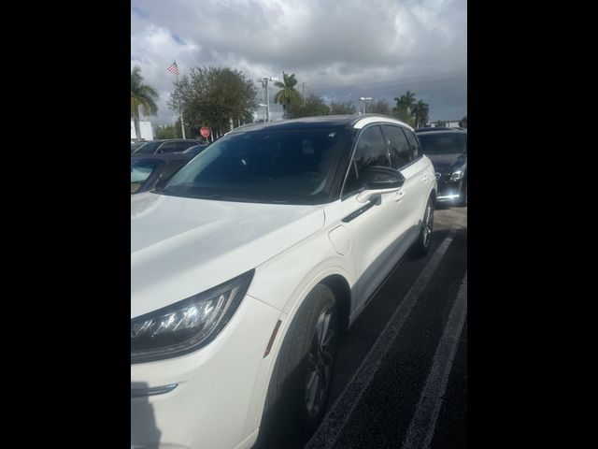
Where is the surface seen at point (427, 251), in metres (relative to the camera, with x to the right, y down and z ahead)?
(1.81, 0.38, 5.01)

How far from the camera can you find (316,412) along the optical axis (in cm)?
203

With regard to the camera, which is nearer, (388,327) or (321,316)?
(321,316)

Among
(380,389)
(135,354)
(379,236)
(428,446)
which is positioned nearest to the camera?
(135,354)

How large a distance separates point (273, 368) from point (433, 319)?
87.0 inches

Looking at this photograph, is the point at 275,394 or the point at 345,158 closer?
the point at 275,394

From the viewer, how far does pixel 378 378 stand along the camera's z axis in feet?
8.23

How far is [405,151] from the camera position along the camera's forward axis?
4.32m

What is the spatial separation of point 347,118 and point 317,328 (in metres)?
1.98

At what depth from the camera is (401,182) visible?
259 centimetres

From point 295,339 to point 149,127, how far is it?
37.0 meters

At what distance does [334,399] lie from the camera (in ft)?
7.63

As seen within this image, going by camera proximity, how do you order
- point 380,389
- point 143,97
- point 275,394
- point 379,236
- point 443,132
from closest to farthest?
point 275,394 < point 380,389 < point 379,236 < point 443,132 < point 143,97

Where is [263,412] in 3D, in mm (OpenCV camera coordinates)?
(-150, 807, 1522)

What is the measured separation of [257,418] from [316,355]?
0.64 metres

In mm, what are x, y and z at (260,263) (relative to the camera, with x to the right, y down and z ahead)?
(-173, 173, 1580)

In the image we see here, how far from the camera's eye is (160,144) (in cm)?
1441

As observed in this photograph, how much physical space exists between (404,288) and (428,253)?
134cm

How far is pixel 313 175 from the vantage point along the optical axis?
251 centimetres

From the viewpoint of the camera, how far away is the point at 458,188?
23.8ft

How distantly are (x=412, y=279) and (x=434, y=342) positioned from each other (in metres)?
1.33

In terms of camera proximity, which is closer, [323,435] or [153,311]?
[153,311]

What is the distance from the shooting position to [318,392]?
209 centimetres
